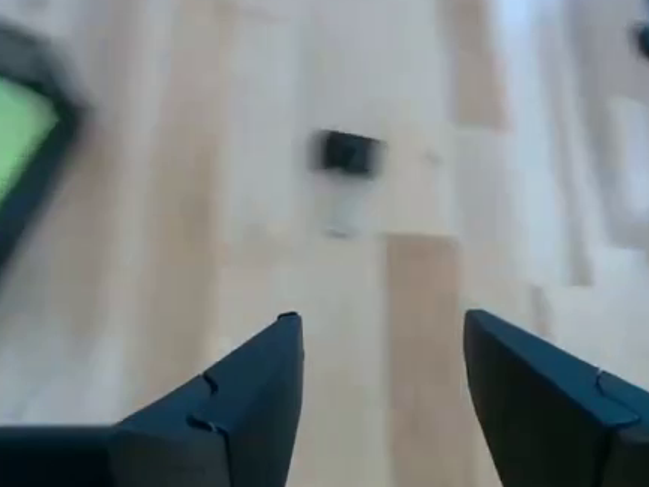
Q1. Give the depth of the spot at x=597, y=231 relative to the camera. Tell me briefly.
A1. Roughly 301 mm.

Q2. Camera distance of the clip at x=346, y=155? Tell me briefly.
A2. Close to 267 mm.

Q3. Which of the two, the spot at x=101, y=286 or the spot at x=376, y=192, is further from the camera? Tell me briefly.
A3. The spot at x=376, y=192 is the more distant one.

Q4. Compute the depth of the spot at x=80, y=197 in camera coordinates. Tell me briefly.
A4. Somewhere near 236 mm.

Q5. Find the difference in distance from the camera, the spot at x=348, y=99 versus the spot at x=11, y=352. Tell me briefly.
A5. Close to 76 mm.

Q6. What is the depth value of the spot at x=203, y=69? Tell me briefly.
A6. 271 mm.

